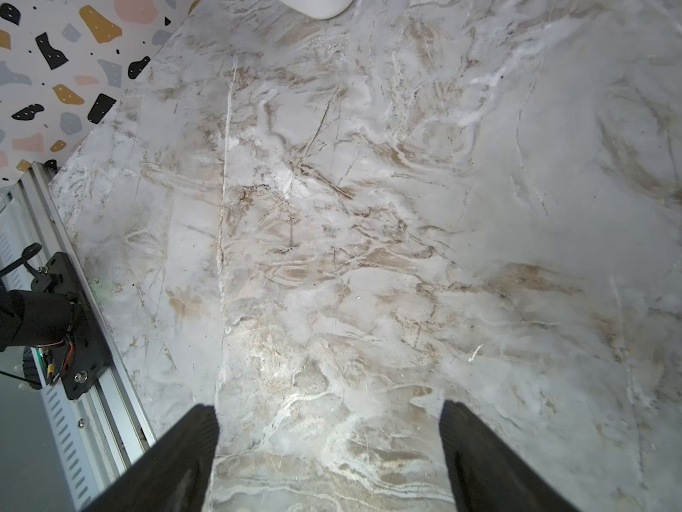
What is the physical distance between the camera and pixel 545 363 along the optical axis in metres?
0.234

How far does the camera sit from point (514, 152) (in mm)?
275

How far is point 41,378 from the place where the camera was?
1.202 ft

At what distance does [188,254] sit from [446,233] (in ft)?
0.993

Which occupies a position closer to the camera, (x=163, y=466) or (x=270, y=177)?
(x=163, y=466)

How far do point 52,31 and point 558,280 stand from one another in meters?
0.724

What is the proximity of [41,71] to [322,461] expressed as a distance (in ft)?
2.174

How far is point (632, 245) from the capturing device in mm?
236

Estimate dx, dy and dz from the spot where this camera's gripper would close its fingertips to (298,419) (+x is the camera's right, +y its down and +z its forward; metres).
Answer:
(-0.039, 0.096, 0.180)

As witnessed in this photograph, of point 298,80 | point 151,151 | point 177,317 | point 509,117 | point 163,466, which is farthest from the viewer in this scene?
point 151,151

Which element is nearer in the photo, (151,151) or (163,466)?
(163,466)

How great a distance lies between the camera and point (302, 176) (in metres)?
0.332

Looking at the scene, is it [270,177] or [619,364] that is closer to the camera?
[619,364]

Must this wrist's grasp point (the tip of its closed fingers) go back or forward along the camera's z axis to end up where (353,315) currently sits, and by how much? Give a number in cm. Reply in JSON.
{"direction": "forward", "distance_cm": 18.6}

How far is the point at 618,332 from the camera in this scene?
0.227 metres

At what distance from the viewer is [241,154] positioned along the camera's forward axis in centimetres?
36.5

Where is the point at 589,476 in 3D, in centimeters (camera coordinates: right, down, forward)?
(17.7, 14.7, 21.4)

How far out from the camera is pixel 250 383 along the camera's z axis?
29.6 cm

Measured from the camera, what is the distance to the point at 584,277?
0.240 metres

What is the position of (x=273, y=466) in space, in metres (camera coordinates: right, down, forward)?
(-0.066, 0.187, 0.273)

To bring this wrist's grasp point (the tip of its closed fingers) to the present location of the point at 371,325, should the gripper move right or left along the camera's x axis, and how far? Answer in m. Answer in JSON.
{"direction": "right", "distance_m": 0.031}

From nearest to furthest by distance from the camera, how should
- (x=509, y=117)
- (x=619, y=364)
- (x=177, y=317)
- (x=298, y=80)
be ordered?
(x=619, y=364)
(x=509, y=117)
(x=177, y=317)
(x=298, y=80)

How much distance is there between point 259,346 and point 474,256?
22.9 cm

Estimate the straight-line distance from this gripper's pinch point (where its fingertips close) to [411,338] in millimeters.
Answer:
180

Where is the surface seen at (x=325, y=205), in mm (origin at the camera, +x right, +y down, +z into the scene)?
(-19, -52, 317)

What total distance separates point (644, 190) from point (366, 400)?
0.282m

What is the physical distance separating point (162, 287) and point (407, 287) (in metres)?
0.301
